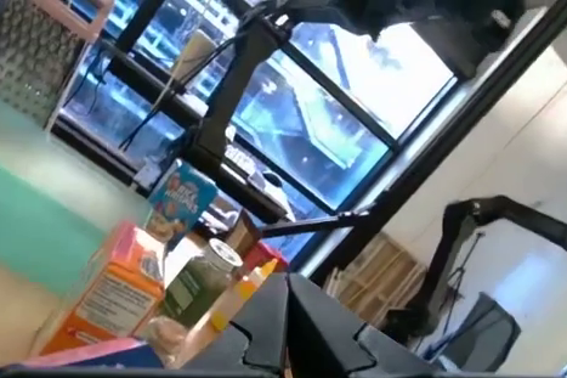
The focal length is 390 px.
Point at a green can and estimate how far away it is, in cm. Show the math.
Location: (200, 283)
Edge pixels: (182, 268), (216, 298)
Apparent size = sqrt((216 - 182)^2 + (298 - 268)^2) = 45 px
Real size: about 5.0 cm
Distance from the camera = focal length * real size / apparent size = 390 * 5.0 / 45 = 43.3 cm
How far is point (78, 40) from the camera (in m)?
0.545
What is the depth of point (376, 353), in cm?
6.4
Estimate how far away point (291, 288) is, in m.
0.095
